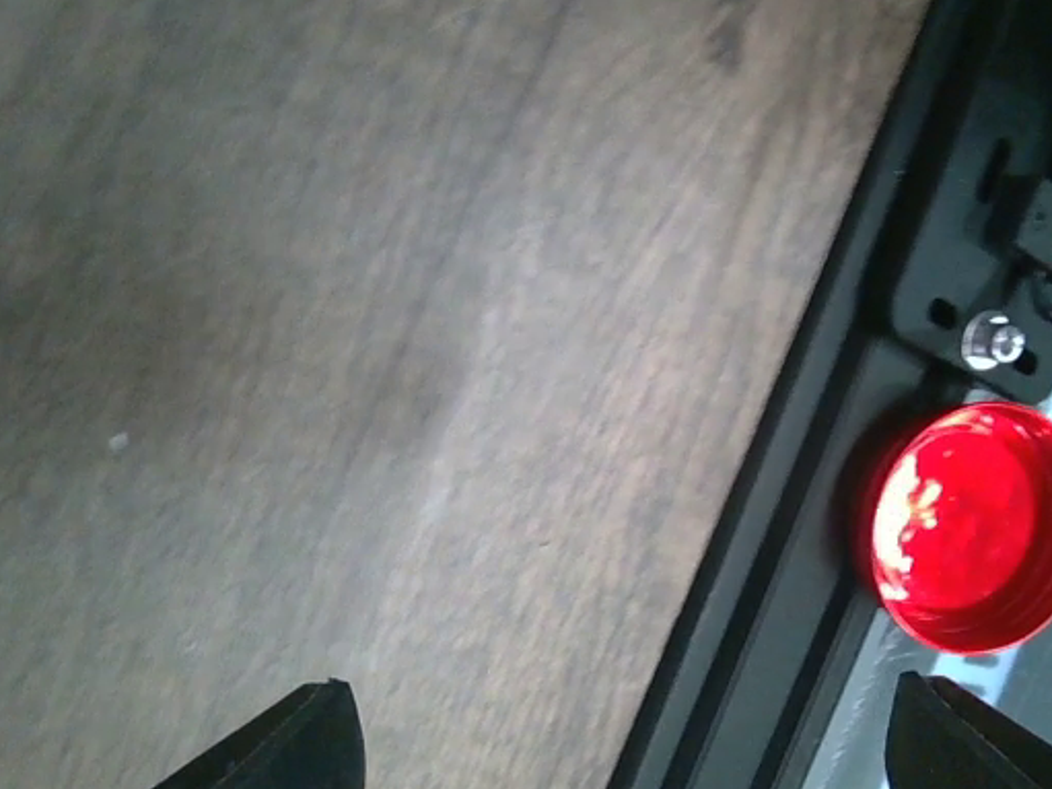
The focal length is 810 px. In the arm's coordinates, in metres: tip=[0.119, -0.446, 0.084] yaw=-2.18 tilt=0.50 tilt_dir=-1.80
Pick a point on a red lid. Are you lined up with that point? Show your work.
Red lid: pixel (980, 507)
Spot straight below the gripper: (454, 524)
Error right in the picture ≈ 0.142 m
Error up in the picture ≈ -0.018 m, ignoring height (the point only appears above the landing spot because of the viewpoint)
Picture right, in the arm's axes = (cos(yaw), sin(yaw)) = (cos(-2.18), sin(-2.18)) = (-0.572, -0.820)
Picture up, in the arm's axes = (-sin(yaw), cos(yaw)) = (0.820, -0.572)
Move = error right · picture right + error up · picture up = 0.142 · (-0.572, -0.820) + (-0.018) · (0.820, -0.572) = (-0.096, -0.106) m
Target = tip + move = (0.119, -0.446) + (-0.096, -0.106) = (0.023, -0.552) m
Length of the move = √((-0.096)² + (-0.106)²) = 0.143 m
Lined up (within 0.02 m)? 0.143 ≥ 0.02, so no
